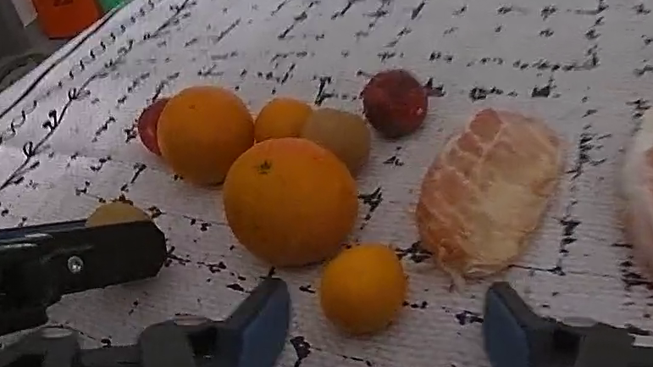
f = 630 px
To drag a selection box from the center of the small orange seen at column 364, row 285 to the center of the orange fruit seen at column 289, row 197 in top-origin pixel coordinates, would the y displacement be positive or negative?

negative

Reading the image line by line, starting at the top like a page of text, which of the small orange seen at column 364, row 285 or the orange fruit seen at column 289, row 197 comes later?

the small orange

